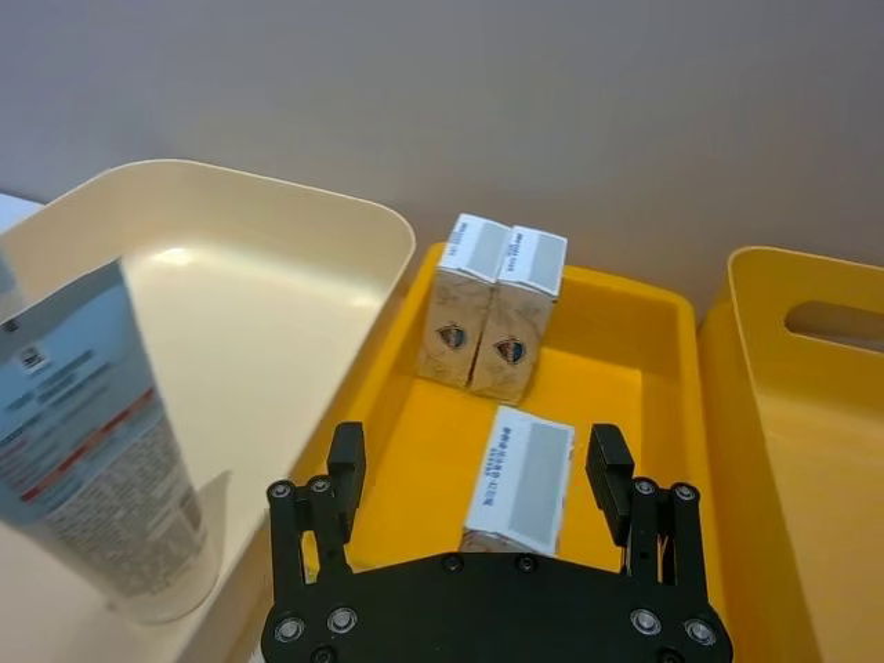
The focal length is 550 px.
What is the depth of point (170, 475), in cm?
22.2
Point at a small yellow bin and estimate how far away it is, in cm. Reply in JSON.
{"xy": [618, 355], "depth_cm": 40.0}
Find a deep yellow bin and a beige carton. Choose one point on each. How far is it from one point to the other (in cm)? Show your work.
Deep yellow bin: pixel (793, 394), depth ≈ 39.0 cm
Beige carton: pixel (529, 282), depth ≈ 30.3 cm
Gap in the image plane ≈ 21.8 cm
Depth gap = 39.0 - 30.3 = 8.7 cm
Total distance = √(gap in the image plane² + depth gap²) = √(21.8² + 8.7²) = 23.5 cm
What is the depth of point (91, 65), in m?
0.397
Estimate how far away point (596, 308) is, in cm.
38.0
